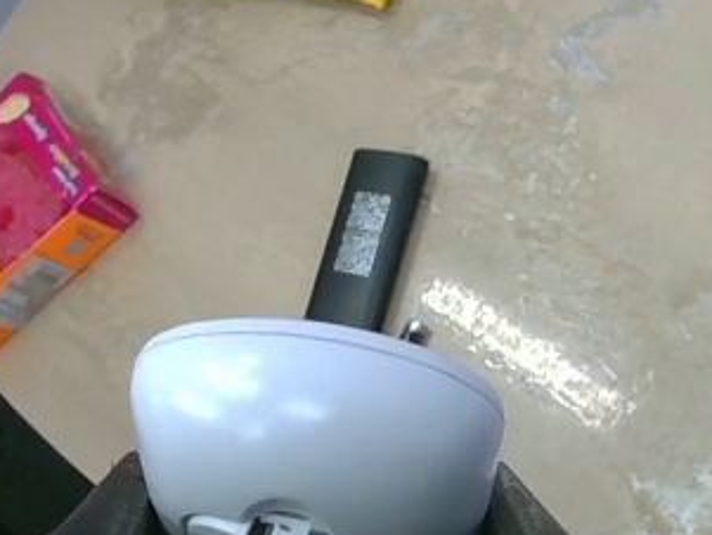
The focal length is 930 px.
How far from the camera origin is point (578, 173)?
1.418ft

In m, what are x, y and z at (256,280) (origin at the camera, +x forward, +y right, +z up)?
(0.477, -0.051, -0.007)

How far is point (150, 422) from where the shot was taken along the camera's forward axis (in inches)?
4.39

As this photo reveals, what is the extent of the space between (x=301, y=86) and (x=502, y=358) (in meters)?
0.189

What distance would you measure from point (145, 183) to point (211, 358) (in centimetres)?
43.2

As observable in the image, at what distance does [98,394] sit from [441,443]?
412 mm

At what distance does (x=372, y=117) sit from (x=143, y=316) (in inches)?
6.26

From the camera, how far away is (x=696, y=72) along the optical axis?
42.8cm

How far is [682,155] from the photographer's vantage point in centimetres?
41.8

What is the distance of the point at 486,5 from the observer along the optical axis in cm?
48.1

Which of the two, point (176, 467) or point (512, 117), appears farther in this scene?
point (512, 117)

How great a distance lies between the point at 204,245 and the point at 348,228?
90 millimetres

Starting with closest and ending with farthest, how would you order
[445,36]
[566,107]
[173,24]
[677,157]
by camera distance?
[677,157] → [566,107] → [445,36] → [173,24]

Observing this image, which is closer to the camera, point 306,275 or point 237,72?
point 306,275

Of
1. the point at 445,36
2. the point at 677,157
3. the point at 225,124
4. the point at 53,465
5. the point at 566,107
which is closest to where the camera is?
the point at 53,465

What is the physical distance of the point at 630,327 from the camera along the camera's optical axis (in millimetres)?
400

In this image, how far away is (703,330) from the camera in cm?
38.9

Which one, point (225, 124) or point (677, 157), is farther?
point (225, 124)

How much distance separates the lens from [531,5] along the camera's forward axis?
47.1 cm

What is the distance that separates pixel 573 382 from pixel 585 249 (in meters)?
0.060

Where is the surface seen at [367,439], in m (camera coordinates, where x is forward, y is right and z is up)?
(0.105, 0.001, -0.020)

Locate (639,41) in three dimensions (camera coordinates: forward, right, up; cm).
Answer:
(44.4, 13.0, 10.3)

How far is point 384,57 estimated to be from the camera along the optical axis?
0.492 metres
